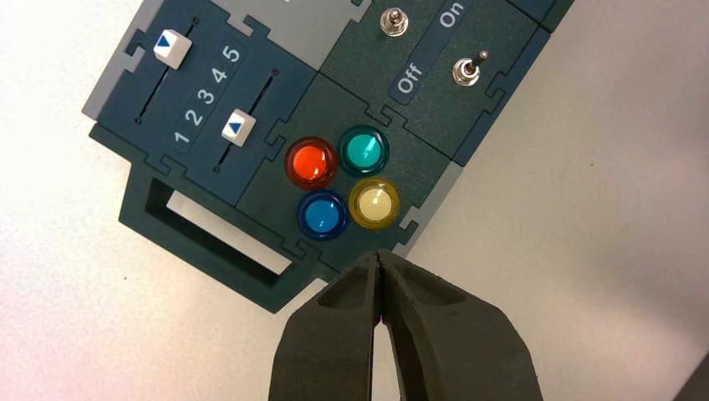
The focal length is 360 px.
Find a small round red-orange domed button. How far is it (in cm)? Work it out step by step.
Location: (309, 163)
Endpoints: (311, 136), (311, 190)
Apparent span = 190 - 136 = 54 px
Real span ≈ 3.3 cm
Depth = focal length × real span / apparent span = 360 × 3.3 / 54 = 22.0 cm
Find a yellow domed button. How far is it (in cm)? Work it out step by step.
Location: (374, 204)
Endpoints: (374, 177), (374, 230)
Apparent span = 230 - 177 = 53 px
Real span ≈ 3.3 cm
Depth = focal length × real span / apparent span = 360 × 3.3 / 53 = 22.4 cm
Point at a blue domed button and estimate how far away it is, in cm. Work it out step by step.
Location: (322, 215)
Endpoints: (298, 221), (346, 210)
Apparent span = √((346 - 298)² + (221 - 210)²) = 49 px
Real span ≈ 3.1 cm
Depth = focal length × real span / apparent span = 360 × 3.1 / 49 = 22.8 cm
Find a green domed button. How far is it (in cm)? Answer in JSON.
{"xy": [364, 150], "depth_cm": 21.9}
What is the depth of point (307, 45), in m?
0.221
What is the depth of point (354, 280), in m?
0.105
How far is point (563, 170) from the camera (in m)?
0.322
